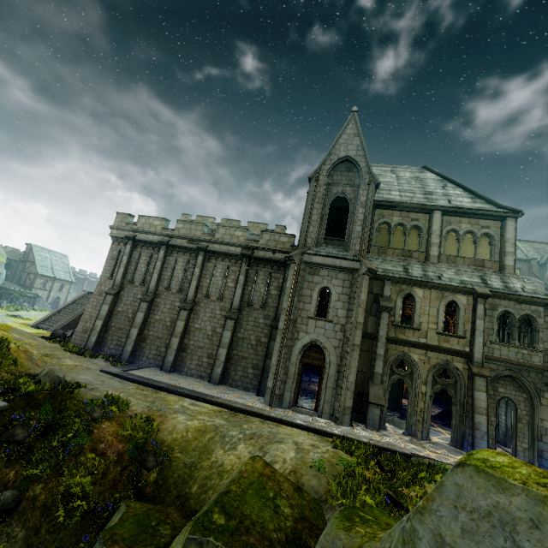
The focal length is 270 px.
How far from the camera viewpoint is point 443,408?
25812mm

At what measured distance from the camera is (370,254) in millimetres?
18156

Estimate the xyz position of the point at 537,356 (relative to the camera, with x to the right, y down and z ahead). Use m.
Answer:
(13.76, 4.32, 14.32)

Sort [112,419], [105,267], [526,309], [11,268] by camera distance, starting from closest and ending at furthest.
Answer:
1. [112,419]
2. [526,309]
3. [105,267]
4. [11,268]

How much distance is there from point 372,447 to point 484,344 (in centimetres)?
831

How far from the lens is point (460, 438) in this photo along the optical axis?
14055 millimetres

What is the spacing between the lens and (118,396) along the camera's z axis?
11391mm

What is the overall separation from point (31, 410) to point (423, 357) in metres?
17.7

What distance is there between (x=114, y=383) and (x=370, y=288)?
14.9 m

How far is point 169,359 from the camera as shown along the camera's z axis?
59.5 feet

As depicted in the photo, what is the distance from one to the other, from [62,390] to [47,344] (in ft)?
31.2

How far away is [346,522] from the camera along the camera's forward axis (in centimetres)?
473

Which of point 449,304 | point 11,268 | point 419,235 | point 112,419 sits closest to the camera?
point 112,419

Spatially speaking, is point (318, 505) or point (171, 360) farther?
point (171, 360)

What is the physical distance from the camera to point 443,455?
12.5 metres

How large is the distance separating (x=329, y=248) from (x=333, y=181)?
4.68 meters

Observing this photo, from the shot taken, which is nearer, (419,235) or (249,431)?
(249,431)

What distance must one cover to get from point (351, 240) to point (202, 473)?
44.1ft

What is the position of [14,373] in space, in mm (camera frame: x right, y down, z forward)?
(-10744, 4124, 11328)

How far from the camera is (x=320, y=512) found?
6926 millimetres

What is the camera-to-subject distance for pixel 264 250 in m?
19.4

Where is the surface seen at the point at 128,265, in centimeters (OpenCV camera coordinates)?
(-1135, -70, 2142)

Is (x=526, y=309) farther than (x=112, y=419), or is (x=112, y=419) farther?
(x=526, y=309)
